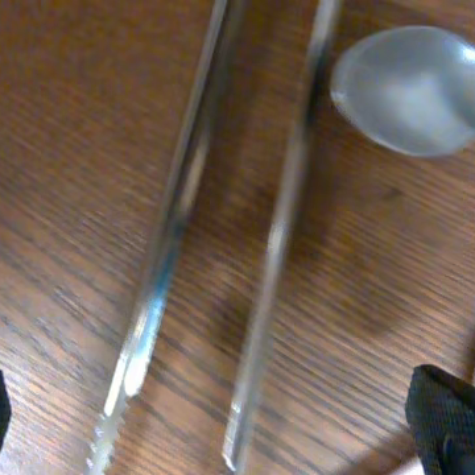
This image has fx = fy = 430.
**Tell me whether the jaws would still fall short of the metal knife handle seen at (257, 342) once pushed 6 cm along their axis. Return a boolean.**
False

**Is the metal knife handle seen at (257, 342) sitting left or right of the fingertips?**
Right

